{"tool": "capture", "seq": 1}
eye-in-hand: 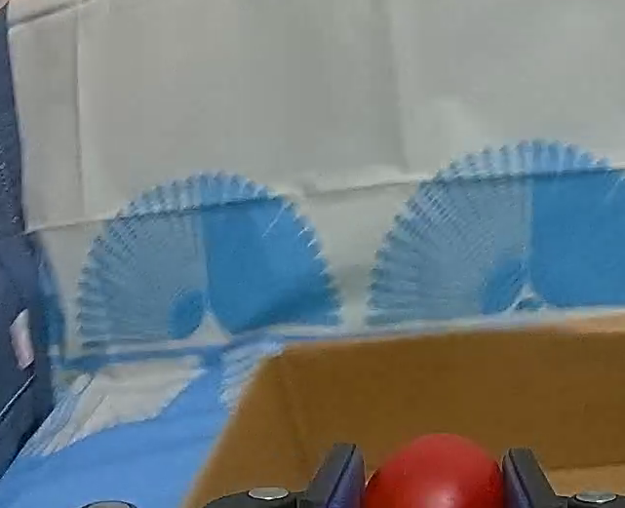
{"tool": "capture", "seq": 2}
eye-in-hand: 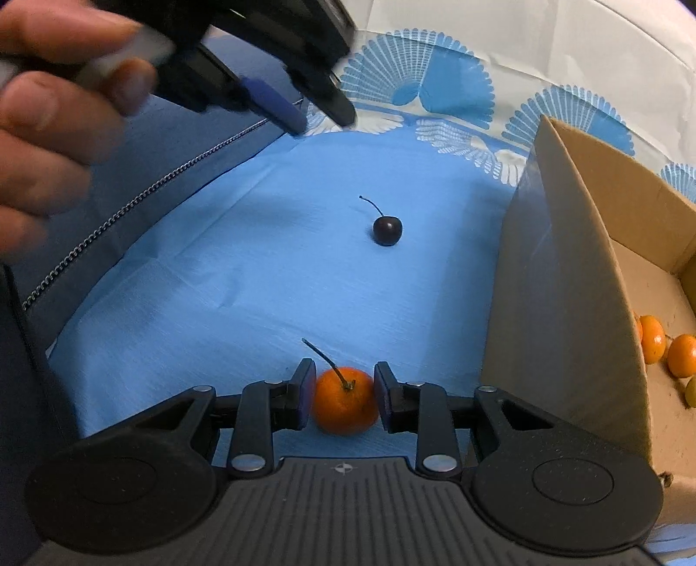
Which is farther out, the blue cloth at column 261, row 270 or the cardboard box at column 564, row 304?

Between the blue cloth at column 261, row 270 and the cardboard box at column 564, row 304, the object deeper in the scene is the blue cloth.

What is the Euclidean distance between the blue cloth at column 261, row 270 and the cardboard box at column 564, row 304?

As the crow flies, the blue cloth at column 261, row 270 to the cardboard box at column 564, row 304 is 21.6 cm.

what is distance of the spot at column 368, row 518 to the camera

Relative to the camera, the spot at column 368, row 518 sits at a depth of 4.3 cm.

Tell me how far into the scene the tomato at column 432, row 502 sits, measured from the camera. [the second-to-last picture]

The camera depth at the tomato at column 432, row 502 is 12.0 cm.

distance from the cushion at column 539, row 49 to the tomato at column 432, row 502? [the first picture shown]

In the real scene, the cushion at column 539, row 49 and the tomato at column 432, row 502 are separated by 54.1 cm, point to point.

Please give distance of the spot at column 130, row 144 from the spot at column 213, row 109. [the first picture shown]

The distance of the spot at column 130, row 144 from the spot at column 213, row 109 is about 9.0 cm.

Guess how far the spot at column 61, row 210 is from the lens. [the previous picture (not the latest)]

The camera is separated from the spot at column 61, row 210 by 70.4 cm.

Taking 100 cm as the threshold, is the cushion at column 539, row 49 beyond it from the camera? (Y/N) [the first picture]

N

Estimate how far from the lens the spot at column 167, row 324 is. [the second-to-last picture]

The picture puts the spot at column 167, row 324 at a depth of 70.8 cm.

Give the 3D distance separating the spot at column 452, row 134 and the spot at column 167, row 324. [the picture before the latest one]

The segment joining the spot at column 452, row 134 and the spot at column 167, row 324 has a length of 32.8 cm.

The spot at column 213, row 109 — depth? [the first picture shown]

The camera is separated from the spot at column 213, row 109 by 65.9 cm.

